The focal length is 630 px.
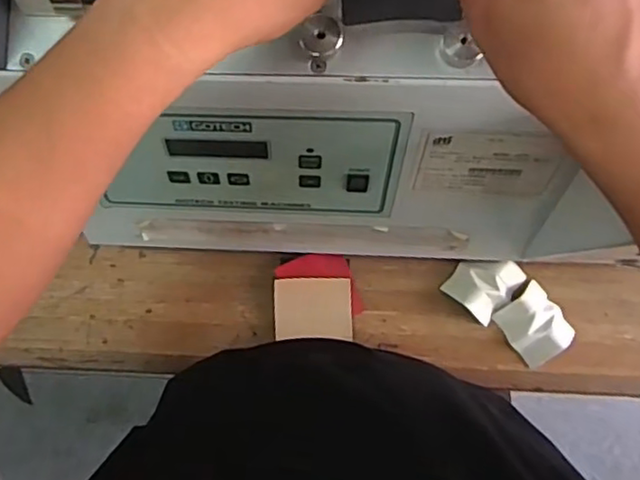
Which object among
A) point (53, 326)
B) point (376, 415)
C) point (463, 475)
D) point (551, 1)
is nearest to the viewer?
point (551, 1)

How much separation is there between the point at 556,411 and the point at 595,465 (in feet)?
0.40

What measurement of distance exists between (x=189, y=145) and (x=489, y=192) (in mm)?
217

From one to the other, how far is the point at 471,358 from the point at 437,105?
0.999 feet

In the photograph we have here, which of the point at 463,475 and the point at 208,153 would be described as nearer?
the point at 463,475

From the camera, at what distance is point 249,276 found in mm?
609

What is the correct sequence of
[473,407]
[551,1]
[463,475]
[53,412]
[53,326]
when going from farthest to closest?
[53,412] > [53,326] > [473,407] > [463,475] > [551,1]

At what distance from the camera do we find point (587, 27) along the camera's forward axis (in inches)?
10.06

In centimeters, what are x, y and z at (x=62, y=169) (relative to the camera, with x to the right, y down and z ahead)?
(-10.8, -3.0, 25.8)

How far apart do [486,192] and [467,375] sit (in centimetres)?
21.9

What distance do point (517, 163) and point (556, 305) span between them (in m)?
0.22

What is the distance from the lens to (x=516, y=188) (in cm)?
45.8

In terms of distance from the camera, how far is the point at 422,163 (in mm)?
435

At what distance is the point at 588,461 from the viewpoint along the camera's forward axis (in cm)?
132.2

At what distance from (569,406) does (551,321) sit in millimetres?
894

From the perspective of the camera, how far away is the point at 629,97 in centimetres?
25.9

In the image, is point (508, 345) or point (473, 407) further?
point (508, 345)

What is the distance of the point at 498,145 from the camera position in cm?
41.7

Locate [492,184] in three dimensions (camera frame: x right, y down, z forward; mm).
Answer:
(121, -39, 456)

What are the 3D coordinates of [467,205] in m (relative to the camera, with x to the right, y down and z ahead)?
(0.110, -0.026, 0.482)

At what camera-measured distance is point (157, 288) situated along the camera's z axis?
1.996 feet

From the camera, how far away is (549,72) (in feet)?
0.88

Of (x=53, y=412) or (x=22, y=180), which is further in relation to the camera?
(x=53, y=412)
